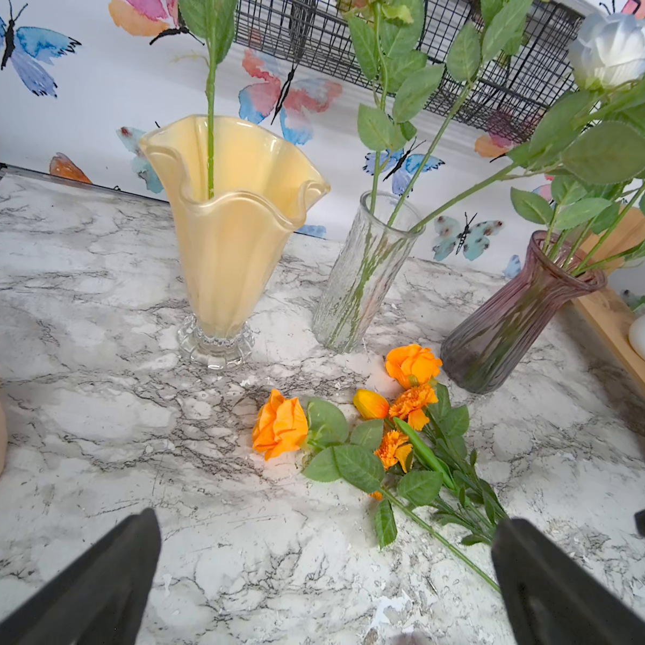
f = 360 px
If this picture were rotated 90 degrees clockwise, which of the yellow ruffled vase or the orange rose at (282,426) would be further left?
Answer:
the orange rose
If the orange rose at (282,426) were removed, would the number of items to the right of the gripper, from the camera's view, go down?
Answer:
no
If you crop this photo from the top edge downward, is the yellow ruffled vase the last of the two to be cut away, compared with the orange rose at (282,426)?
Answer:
no
